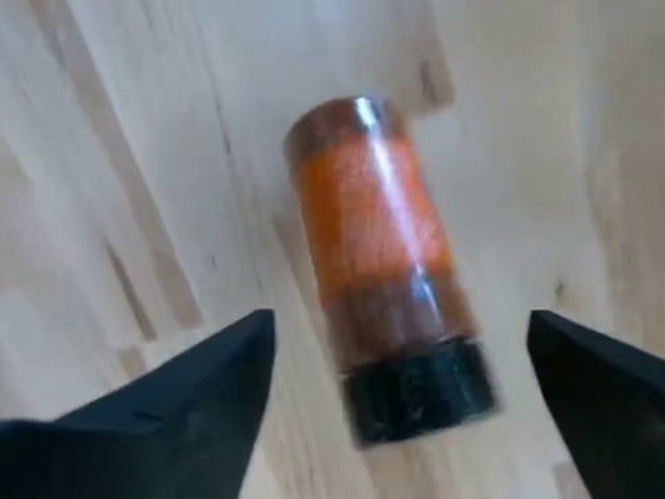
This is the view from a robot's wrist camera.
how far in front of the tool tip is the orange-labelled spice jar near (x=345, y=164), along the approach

4.2cm

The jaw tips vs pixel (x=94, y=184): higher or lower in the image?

lower

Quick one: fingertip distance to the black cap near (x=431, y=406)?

2.3cm

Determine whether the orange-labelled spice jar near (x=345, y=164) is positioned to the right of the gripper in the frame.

no

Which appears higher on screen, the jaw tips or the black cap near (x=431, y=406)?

the jaw tips

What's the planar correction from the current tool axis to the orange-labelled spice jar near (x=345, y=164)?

1.5cm left, 3.2cm up

